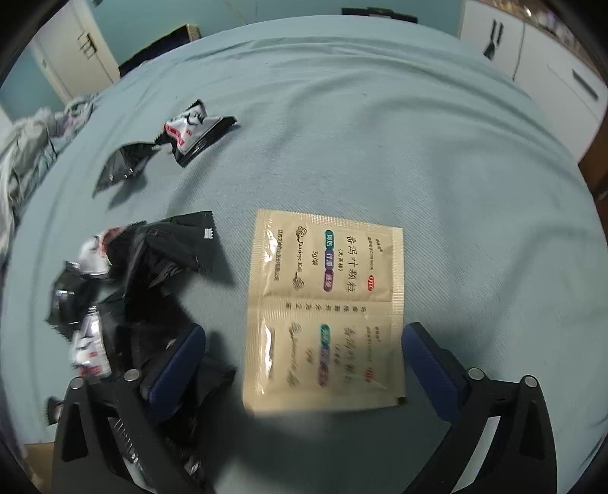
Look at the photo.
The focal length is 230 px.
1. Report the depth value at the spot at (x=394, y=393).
approximately 0.086m
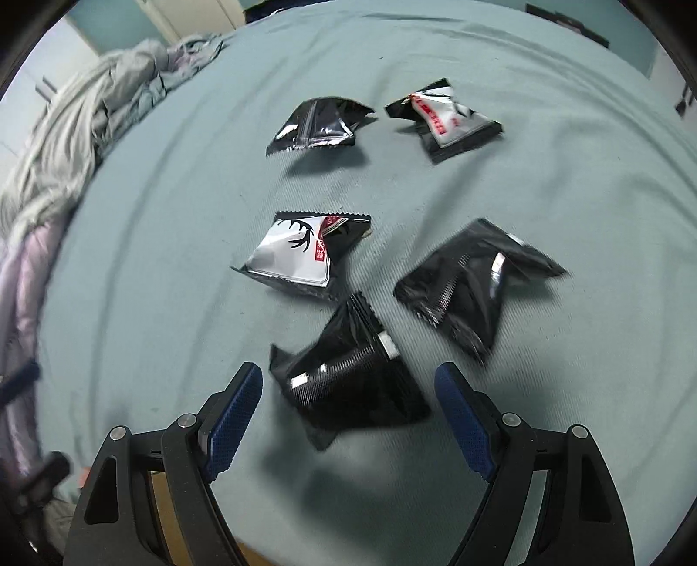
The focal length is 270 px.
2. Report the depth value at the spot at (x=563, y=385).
approximately 0.089m
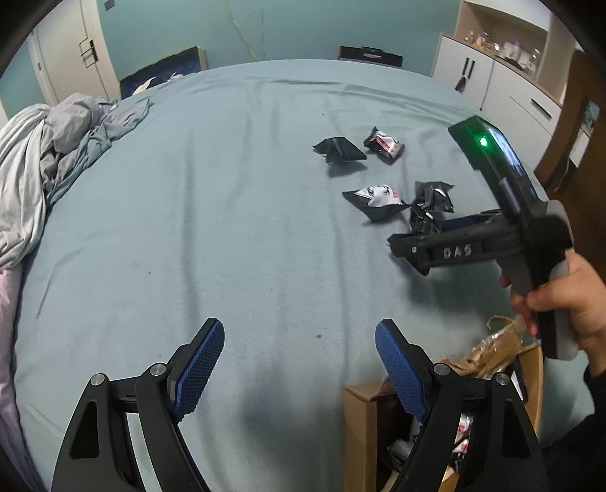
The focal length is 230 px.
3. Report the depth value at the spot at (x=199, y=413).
approximately 0.159m
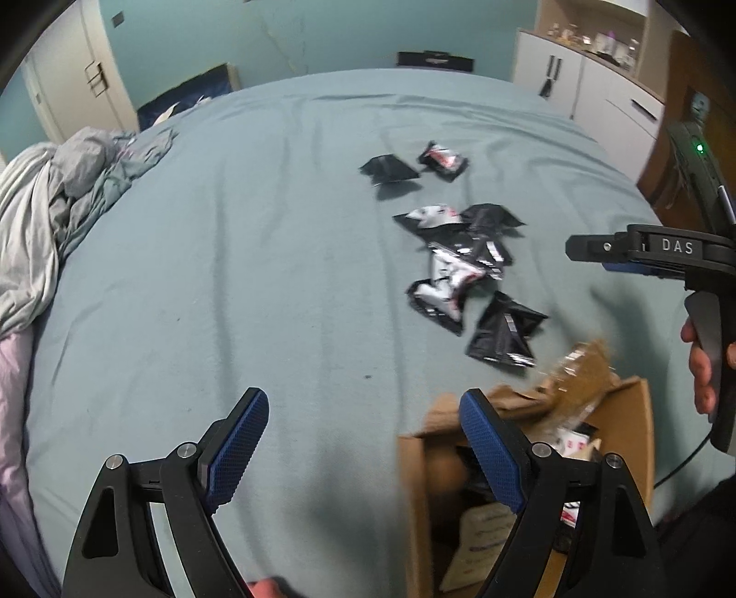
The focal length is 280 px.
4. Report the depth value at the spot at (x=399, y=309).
approximately 0.236m
